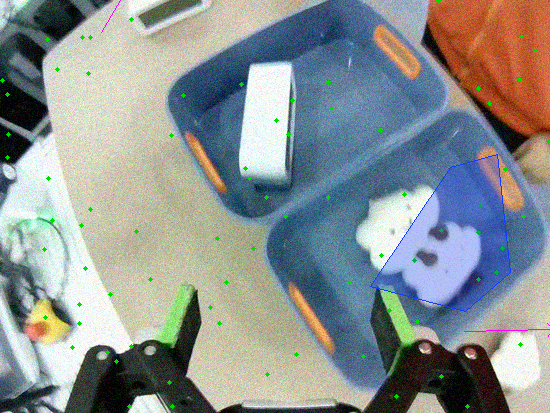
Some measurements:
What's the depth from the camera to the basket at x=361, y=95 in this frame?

385 mm

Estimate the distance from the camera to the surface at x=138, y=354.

87 mm

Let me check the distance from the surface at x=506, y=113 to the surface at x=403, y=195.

289 mm

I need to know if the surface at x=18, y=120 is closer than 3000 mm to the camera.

Yes

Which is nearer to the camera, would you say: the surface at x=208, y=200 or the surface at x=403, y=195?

The surface at x=403, y=195

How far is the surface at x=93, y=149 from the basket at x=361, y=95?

414 mm

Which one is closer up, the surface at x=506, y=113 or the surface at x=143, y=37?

The surface at x=506, y=113

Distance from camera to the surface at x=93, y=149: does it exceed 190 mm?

Yes

